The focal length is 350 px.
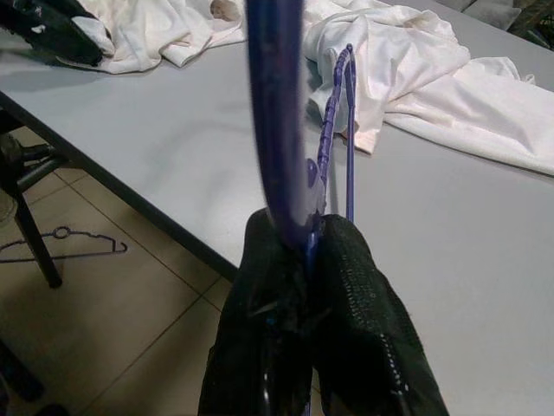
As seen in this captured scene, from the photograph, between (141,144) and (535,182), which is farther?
(535,182)

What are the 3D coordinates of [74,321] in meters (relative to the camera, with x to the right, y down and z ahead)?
(-0.486, 0.283, 0.824)

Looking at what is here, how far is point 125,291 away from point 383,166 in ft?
2.651

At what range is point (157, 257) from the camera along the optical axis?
3.077ft

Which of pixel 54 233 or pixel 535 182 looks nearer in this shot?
pixel 535 182

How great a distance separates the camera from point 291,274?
2.59 inches

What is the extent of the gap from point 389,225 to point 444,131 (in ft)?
0.449

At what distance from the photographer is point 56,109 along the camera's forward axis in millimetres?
236

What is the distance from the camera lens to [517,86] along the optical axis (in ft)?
1.179

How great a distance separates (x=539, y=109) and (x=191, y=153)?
0.346 metres

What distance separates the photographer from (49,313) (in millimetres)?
824

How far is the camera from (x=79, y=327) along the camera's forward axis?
81.9 cm

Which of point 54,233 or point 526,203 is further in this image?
point 54,233

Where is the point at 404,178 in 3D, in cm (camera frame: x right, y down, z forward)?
(9.7, -1.9, 26.0)

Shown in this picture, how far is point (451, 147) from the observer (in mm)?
307

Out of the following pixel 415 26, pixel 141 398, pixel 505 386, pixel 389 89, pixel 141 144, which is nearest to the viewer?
pixel 505 386

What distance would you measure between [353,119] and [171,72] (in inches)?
6.24

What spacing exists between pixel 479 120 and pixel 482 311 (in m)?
0.204

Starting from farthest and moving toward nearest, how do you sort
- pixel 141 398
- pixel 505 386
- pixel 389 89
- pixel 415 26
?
pixel 141 398 → pixel 415 26 → pixel 389 89 → pixel 505 386

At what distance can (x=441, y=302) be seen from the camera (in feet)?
0.628

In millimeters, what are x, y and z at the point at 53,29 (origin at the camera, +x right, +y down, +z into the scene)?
(-160, -125, 245)

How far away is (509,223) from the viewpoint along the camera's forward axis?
0.251 meters

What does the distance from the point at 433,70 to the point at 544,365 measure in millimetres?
261
